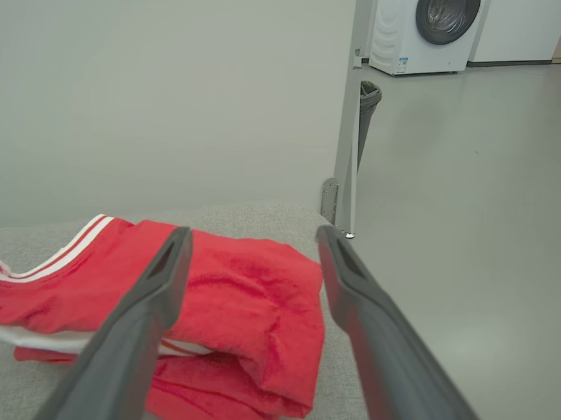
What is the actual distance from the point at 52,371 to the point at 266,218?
234mm

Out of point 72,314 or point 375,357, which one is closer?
point 375,357

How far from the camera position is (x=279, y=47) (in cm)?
52.4

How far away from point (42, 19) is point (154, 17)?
0.174 meters

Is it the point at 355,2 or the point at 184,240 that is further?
the point at 355,2

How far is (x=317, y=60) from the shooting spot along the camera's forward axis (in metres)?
0.547

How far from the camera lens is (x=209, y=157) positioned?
2.064ft

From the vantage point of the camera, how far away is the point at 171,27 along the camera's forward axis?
0.479 metres

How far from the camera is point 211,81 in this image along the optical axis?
1.773 feet

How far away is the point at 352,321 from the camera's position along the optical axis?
8.1cm

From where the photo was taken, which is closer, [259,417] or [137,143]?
[259,417]

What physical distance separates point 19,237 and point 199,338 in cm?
26.6

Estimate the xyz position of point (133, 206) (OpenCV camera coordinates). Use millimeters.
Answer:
(-319, -8, 661)

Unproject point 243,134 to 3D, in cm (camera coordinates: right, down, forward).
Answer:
(-7.0, -14.6, 61.4)

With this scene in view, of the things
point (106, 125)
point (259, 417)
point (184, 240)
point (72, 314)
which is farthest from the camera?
point (106, 125)

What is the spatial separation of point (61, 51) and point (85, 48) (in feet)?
0.132

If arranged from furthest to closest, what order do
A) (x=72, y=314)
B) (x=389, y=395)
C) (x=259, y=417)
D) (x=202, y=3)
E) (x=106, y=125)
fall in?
(x=106, y=125)
(x=202, y=3)
(x=259, y=417)
(x=72, y=314)
(x=389, y=395)

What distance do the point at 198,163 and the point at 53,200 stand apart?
12.67 inches

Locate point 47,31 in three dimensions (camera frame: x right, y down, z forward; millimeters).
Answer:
(-362, -281, 449)

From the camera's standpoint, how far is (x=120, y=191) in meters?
0.640

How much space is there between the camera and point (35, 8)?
16.82 inches

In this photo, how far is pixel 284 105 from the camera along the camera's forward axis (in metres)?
0.590

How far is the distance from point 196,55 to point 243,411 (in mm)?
512
